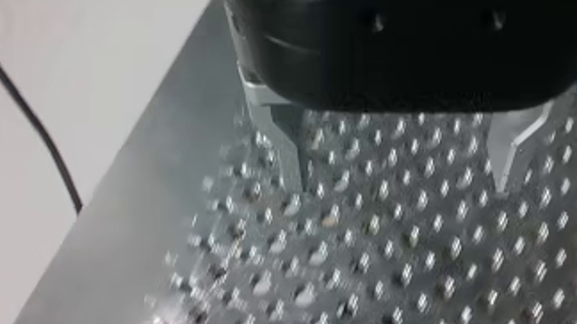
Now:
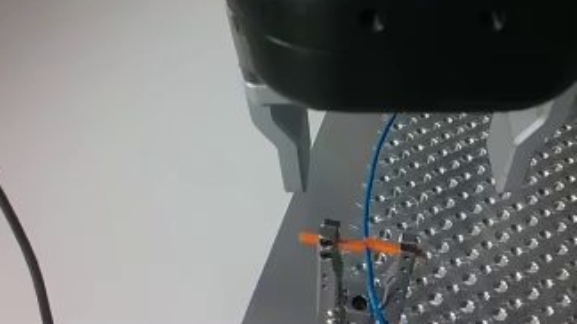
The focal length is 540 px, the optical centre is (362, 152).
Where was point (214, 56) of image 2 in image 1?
out of view
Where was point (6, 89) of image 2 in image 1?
out of view
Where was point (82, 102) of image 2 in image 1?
out of view
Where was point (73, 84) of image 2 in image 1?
out of view
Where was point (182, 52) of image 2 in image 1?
out of view
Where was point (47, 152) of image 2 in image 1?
out of view
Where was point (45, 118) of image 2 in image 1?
out of view
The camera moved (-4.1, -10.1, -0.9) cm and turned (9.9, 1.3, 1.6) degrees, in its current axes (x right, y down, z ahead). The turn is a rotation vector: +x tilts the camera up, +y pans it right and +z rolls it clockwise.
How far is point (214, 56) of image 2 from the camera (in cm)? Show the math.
Match in image 1: out of view, so can't triangulate
Depth ≈ 53.9 cm
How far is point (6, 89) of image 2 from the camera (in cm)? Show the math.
Match in image 1: out of view, so can't triangulate
Depth ≈ 47.9 cm
